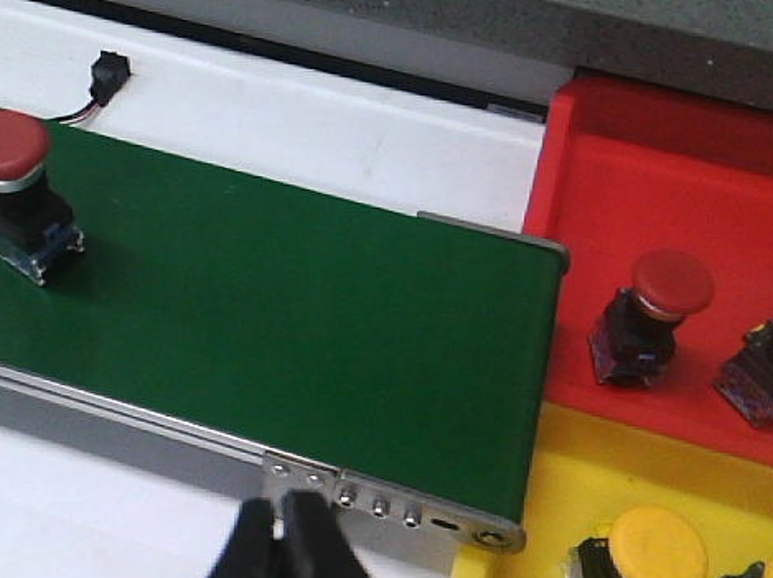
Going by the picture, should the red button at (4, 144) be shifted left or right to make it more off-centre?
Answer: left
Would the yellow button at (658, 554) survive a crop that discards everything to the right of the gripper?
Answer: no
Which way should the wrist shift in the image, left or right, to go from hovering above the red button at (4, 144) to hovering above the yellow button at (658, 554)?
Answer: right
